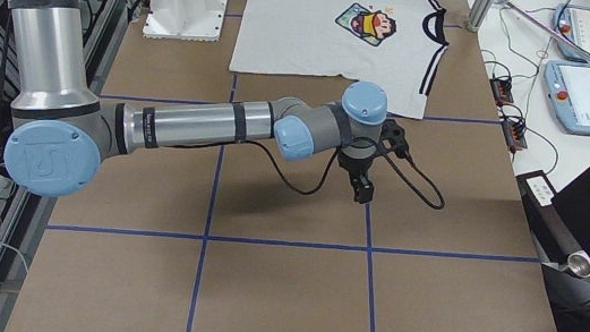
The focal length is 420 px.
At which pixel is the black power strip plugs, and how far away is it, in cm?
(514, 130), 129.2 cm
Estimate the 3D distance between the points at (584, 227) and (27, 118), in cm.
111.6
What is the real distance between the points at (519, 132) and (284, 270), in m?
0.84
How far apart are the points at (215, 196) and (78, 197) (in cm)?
35.4
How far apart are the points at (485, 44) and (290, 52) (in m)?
0.75
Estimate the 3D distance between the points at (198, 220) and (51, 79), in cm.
57.6
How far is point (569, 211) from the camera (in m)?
0.98
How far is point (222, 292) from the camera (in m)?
0.95
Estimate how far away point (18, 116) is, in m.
0.57
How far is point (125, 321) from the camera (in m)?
0.92
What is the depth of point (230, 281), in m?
0.97
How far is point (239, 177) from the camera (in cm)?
111.9
